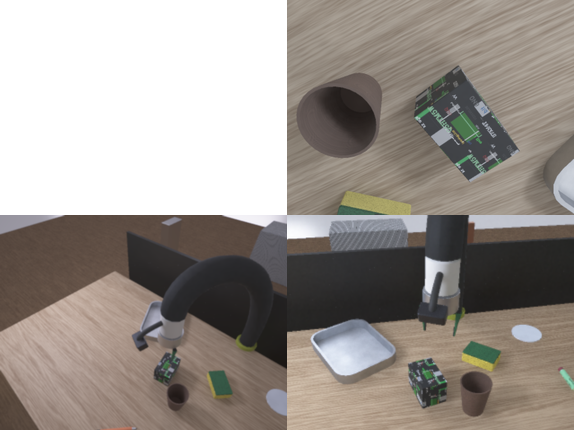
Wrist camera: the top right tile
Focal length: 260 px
What's farther from the viewpoint: the cup near (341, 115) or the box near (463, 125)?
the cup
The sponge near (368, 205) vs pixel (561, 29): how much deeper into the scene is the first? Measure in centimeters.
approx. 6.2 centimetres
What's the range from the camera to pixel (328, 17)? Measure in centimeters.
approx. 29.8 centimetres
Need depth of pixel (389, 150) from the camera. Measure in centimeters.
approx. 36.2 centimetres
How far does the camera sit from pixel (530, 6)? Measure in centimeters.
approx. 29.7 centimetres
At what distance from the camera does pixel (494, 59) appear? Measure in centimeters.
approx. 31.9 centimetres
Tell me the distance from the viewpoint to pixel (413, 35). Measure in centimeters.
approx. 30.7 centimetres
How far from the box near (463, 125) is the cup near (341, 115)? Measure in centimeters.
approx. 15.0 centimetres
